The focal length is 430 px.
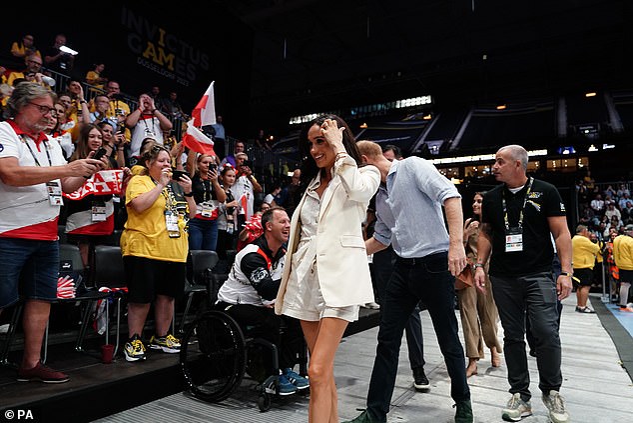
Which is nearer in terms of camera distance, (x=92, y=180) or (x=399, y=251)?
(x=399, y=251)

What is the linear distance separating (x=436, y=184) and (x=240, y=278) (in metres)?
1.45

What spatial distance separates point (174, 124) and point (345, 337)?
5611mm

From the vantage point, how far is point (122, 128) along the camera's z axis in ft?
20.9

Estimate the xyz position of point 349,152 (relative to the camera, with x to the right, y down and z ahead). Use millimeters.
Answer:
(144, -254, 1851)

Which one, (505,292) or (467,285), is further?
(467,285)

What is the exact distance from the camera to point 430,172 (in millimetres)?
2369

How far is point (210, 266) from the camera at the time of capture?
14.1 ft

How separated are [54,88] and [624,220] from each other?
17.4 metres

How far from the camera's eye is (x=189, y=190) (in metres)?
3.56

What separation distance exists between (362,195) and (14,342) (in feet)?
9.10

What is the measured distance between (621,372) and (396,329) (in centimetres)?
264

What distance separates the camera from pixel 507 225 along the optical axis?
2.74 meters

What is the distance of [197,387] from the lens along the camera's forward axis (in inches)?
111

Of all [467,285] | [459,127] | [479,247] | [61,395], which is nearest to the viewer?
[61,395]

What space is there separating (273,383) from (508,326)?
4.97 ft

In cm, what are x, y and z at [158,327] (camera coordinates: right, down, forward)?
(-118, 86, 321)

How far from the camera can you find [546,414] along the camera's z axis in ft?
8.63

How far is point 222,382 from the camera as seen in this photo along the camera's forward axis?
288 centimetres

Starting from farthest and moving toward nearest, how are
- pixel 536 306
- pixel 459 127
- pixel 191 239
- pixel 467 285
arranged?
pixel 459 127, pixel 191 239, pixel 467 285, pixel 536 306

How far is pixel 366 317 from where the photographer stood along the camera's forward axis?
18.0 ft

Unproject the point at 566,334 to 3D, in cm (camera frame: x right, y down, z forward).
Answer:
(323, 159, 554)
